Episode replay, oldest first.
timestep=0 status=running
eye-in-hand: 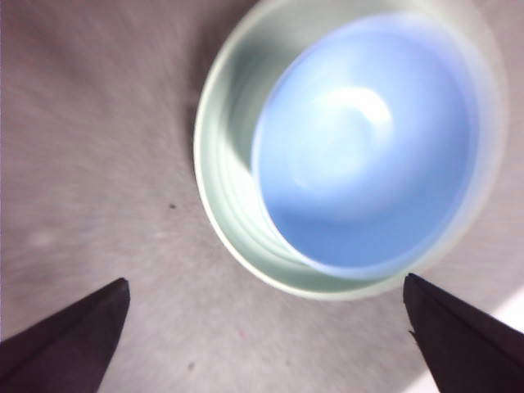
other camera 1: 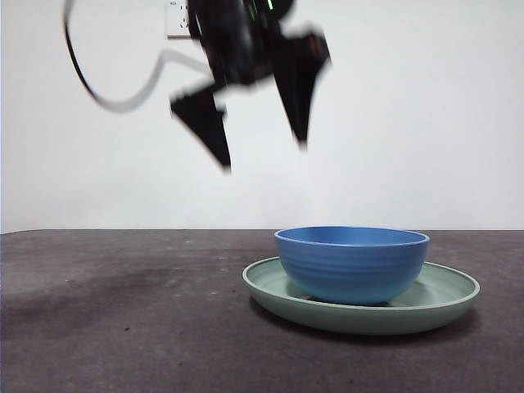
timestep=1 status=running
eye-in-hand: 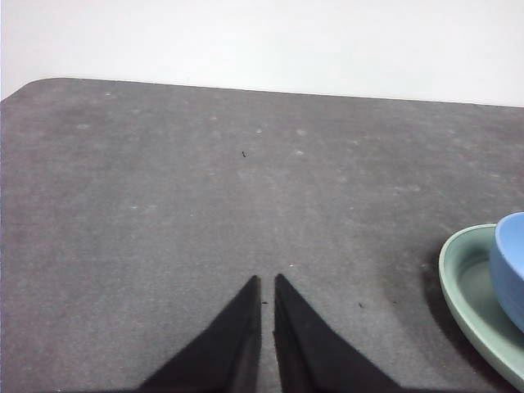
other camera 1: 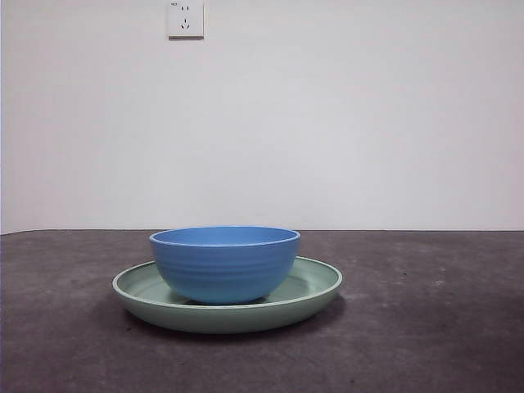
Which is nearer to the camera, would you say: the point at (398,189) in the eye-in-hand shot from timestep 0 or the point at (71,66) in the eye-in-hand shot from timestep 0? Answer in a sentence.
Between the point at (71,66) in the eye-in-hand shot from timestep 0 and the point at (398,189) in the eye-in-hand shot from timestep 0, the nearer to the camera turns out to be the point at (71,66) in the eye-in-hand shot from timestep 0.
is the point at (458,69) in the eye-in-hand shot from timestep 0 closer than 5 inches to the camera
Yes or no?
No.
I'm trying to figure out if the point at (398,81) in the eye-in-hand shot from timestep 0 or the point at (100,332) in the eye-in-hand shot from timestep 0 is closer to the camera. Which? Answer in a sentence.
Checking the point at (398,81) in the eye-in-hand shot from timestep 0 against the point at (100,332) in the eye-in-hand shot from timestep 0, the one with less depth is the point at (100,332) in the eye-in-hand shot from timestep 0.
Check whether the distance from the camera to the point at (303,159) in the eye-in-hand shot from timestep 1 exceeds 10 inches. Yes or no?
Yes.
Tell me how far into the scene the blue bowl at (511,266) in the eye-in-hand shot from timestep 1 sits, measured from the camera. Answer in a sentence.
The blue bowl at (511,266) in the eye-in-hand shot from timestep 1 sits 9.4 inches from the camera.
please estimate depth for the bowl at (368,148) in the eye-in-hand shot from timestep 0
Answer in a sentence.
Looking through the camera, the bowl at (368,148) in the eye-in-hand shot from timestep 0 is about 9.8 inches away.
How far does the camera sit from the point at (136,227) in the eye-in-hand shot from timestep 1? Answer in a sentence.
The point at (136,227) in the eye-in-hand shot from timestep 1 appears at a camera distance of 13.0 inches.
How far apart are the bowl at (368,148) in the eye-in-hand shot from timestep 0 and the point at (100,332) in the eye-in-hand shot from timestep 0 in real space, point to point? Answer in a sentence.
Measured point to point, the bowl at (368,148) in the eye-in-hand shot from timestep 0 and the point at (100,332) in the eye-in-hand shot from timestep 0 are 7.8 inches apart.
